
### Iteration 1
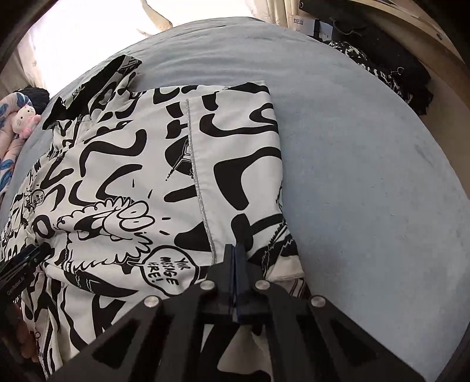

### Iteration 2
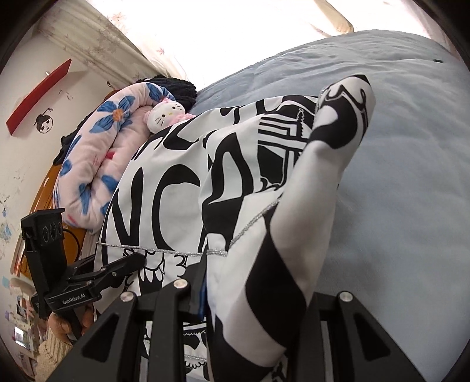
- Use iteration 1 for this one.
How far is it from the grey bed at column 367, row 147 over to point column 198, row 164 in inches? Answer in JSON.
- {"estimate_in": 6.9}
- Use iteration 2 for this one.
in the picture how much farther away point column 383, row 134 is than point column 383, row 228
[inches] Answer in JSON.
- {"estimate_in": 2.0}
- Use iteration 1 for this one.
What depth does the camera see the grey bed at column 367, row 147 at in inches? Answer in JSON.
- {"estimate_in": 5.8}
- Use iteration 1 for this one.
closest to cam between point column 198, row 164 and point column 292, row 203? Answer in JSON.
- {"estimate": "point column 292, row 203"}
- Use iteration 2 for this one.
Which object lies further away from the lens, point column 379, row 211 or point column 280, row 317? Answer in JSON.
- {"estimate": "point column 379, row 211"}
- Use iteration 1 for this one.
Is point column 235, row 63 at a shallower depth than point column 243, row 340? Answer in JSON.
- {"estimate": false}
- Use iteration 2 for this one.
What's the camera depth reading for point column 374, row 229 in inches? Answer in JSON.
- {"estimate_in": 6.7}
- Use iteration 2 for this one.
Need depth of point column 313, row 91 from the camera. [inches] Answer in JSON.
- {"estimate_in": 14.3}
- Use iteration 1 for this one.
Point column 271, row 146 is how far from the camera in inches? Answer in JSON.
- {"estimate_in": 5.8}
